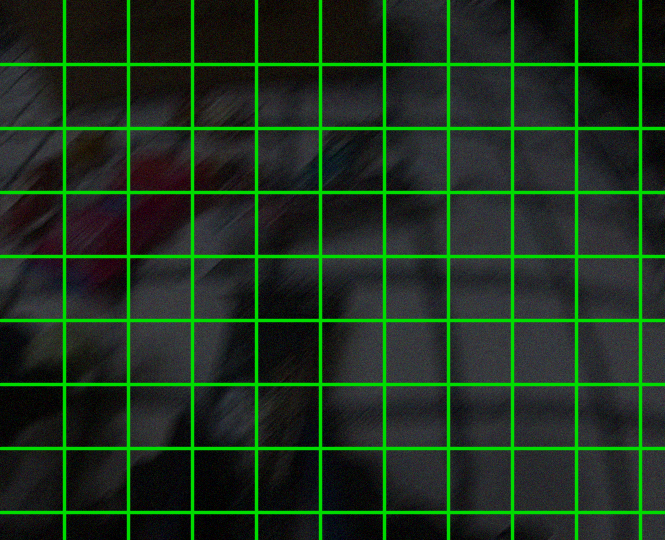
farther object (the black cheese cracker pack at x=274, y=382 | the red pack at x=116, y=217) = red pack
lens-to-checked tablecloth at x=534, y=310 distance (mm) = 159
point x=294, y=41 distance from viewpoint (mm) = 246
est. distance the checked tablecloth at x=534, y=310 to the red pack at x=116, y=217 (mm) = 168
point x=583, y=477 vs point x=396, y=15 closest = point x=583, y=477
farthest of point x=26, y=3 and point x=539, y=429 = point x=26, y=3
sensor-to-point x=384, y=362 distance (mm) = 146
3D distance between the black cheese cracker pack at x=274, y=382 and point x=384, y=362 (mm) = 39
